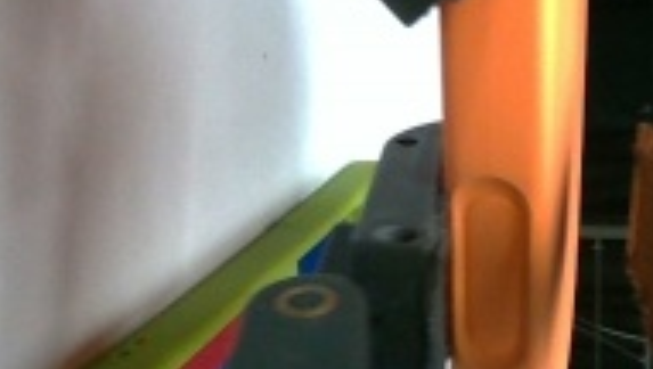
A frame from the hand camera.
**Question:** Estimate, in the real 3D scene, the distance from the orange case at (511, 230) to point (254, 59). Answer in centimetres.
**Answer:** Around 12.2 centimetres

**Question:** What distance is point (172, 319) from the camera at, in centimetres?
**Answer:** Around 16.0 centimetres

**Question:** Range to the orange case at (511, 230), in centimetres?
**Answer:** Around 8.1 centimetres

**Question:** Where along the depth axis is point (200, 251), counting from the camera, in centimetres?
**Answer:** Around 17.4 centimetres

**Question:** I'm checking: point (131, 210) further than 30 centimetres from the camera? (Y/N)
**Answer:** N

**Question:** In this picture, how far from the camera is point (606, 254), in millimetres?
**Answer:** Around 1611 millimetres

